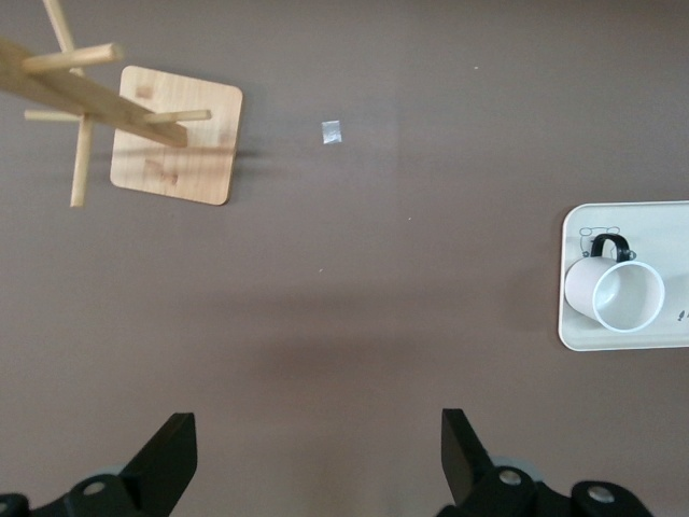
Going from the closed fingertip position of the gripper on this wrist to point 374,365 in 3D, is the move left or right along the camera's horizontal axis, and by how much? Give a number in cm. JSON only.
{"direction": "right", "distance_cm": 5.0}

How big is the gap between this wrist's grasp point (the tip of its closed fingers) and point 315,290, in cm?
44.3

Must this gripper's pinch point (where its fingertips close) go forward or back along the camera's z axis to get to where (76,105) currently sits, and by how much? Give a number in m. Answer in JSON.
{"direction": "forward", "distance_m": 0.144}

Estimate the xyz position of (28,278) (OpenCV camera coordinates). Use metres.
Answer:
(-0.457, 0.022, 0.592)

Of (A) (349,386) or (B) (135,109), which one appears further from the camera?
(A) (349,386)

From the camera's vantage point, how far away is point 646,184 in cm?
59.7

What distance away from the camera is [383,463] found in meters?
0.65

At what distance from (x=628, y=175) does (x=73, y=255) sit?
801 mm

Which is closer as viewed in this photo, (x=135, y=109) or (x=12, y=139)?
(x=135, y=109)

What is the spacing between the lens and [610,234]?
58.7cm

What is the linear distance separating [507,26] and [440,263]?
33.4cm

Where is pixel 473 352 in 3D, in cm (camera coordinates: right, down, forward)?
(18.8, 13.4, 62.5)

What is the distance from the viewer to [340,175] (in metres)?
0.58

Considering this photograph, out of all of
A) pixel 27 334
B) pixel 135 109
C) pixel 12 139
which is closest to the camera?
pixel 135 109

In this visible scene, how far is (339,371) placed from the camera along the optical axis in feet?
2.04

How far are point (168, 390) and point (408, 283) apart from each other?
15.41 inches

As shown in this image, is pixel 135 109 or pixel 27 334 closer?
pixel 135 109

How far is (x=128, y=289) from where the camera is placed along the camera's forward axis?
59.8 cm

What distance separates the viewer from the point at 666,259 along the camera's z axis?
0.61m

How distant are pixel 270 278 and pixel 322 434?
0.25 metres

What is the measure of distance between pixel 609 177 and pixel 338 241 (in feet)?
1.31

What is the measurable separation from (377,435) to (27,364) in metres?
0.53

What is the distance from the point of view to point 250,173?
57.9 centimetres

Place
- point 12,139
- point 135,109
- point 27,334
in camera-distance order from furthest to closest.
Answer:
point 27,334 → point 12,139 → point 135,109

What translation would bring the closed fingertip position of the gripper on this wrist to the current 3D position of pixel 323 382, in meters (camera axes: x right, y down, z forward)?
(-0.026, 0.117, 0.461)

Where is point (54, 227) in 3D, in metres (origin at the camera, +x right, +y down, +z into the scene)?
(-0.414, -0.050, 0.583)

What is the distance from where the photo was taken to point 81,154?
34.0cm
